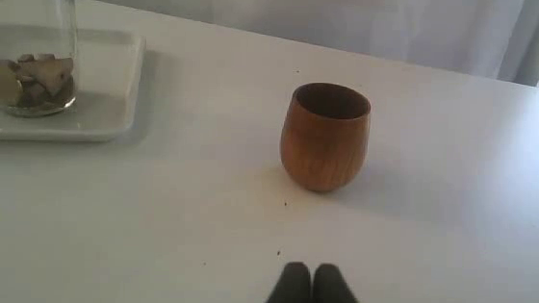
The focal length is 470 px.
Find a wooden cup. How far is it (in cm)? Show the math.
Position in the image: (323, 142)
Edge pixels: (317, 190), (332, 84)
Span in the image = sqrt((332 - 317)**2 + (190 - 84)**2) = 107 px
Physical span ~ 9.5 cm
Distance = focal length * physical span / span in the image = 470 * 9.5 / 107 = 41.7 cm
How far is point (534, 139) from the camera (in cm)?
57.4
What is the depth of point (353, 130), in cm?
38.4
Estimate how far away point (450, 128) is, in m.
0.57
